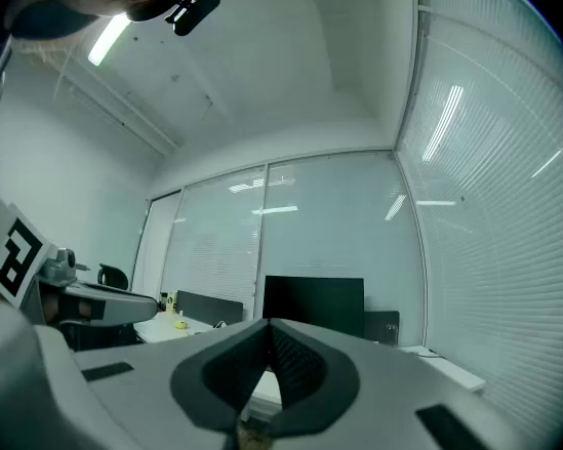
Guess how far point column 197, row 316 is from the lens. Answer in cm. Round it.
I'd say 116 centimetres.
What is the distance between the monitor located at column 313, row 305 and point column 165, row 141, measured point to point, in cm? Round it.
Estimated: 361 centimetres.
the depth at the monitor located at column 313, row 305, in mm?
827 millimetres or so.
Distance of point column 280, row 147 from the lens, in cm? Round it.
Looks like 161 centimetres.
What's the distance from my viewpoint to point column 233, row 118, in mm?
Somewhere near 2136 millimetres.
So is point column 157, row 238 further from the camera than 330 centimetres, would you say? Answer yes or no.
No.
